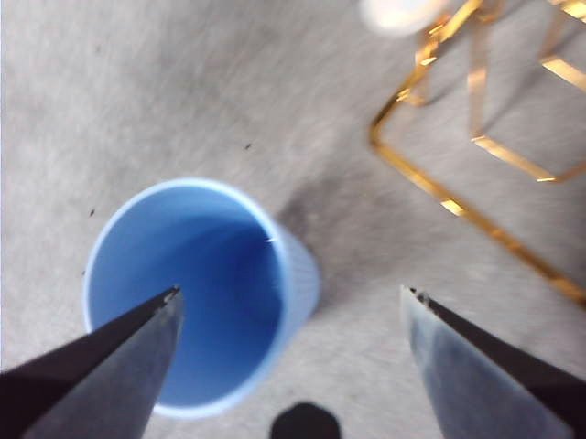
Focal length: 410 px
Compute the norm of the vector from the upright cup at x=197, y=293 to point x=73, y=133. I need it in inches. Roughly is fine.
About 7 inches.
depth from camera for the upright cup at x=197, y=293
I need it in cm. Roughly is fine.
About 21 centimeters.
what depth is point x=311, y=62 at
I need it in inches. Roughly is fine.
About 10 inches.
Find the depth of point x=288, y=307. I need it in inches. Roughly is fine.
About 5 inches.
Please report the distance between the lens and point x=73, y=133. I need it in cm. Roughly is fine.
About 30 centimeters.
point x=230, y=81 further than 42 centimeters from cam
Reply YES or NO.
NO.
